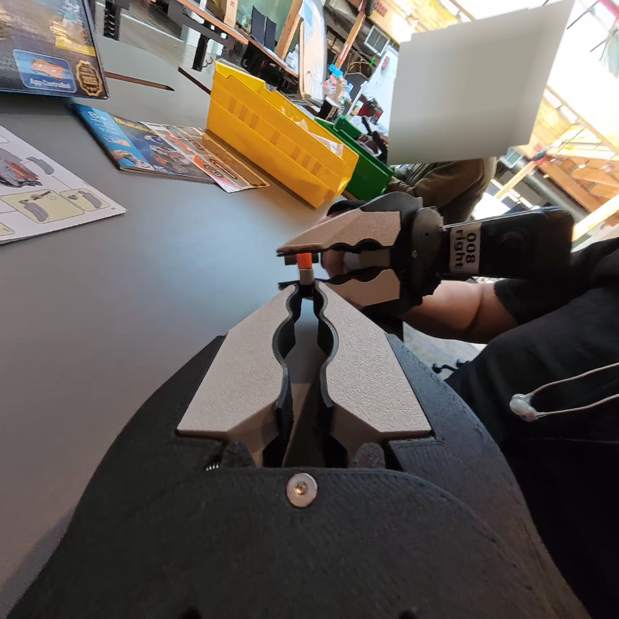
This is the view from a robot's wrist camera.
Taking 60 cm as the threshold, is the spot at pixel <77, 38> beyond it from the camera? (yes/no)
No.

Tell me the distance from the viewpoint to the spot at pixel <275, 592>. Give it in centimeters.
3.9

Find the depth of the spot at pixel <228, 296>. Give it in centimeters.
24.7

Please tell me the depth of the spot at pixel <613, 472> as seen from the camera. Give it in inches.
6.7

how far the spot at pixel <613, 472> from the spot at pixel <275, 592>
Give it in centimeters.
25.0

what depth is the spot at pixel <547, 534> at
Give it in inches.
7.1

